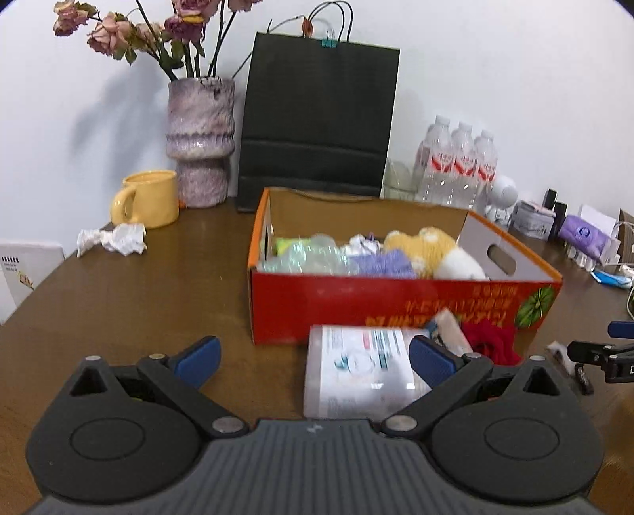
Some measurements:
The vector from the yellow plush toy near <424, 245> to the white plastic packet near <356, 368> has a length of twenty-one centimetres.
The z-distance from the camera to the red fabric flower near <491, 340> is eighteen centimetres.
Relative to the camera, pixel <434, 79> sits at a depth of fifty-three centimetres.
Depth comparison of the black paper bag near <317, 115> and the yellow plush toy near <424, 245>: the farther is the black paper bag.
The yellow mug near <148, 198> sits forty centimetres from the camera.
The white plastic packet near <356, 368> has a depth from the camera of seventeen centimetres.
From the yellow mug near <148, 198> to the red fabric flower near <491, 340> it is forty-seven centimetres.
